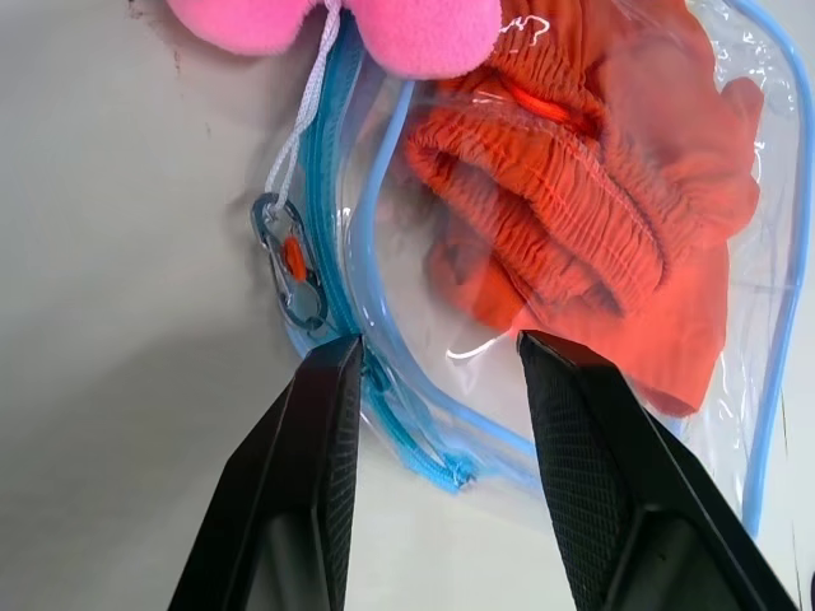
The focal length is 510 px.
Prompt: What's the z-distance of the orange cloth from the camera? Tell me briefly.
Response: That's 12.7 cm.

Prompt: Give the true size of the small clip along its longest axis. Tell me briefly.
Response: About 3.4 cm.

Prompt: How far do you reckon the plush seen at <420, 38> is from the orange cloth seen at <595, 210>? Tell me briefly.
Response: Close to 6.0 cm.

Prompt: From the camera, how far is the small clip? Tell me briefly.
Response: 11.9 cm or so.

